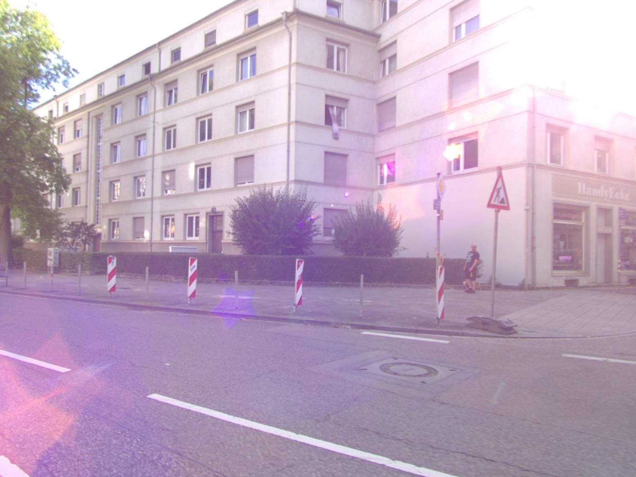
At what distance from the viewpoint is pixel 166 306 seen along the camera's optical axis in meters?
11.3

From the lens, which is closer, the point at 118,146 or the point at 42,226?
the point at 42,226

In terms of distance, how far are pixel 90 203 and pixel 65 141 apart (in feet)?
25.2

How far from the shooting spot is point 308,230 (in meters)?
19.0

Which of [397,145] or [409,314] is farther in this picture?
[397,145]

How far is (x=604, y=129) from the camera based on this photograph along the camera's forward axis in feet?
70.9

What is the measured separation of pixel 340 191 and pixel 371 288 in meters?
9.37

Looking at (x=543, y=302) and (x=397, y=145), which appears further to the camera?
(x=397, y=145)

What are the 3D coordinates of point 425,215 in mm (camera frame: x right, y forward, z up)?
(5199, 22687, 1110)

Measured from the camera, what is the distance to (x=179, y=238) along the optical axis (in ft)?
94.3

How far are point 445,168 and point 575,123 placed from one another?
5293 millimetres

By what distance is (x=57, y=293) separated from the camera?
13858 mm

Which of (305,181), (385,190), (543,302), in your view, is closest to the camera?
(543,302)

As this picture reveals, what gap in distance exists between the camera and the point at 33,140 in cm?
2939

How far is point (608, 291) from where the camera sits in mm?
19061

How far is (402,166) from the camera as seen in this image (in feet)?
79.2

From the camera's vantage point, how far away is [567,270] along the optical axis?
2012 centimetres

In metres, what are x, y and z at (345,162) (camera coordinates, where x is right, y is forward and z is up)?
(1.47, 25.18, 4.10)

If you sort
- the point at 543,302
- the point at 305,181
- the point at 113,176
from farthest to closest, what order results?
the point at 113,176 → the point at 305,181 → the point at 543,302

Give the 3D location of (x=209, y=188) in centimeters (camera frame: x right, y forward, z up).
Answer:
(-745, 2998, 334)

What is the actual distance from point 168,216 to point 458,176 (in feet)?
60.8

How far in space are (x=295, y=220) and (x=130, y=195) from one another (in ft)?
64.5

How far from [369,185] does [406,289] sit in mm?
10767
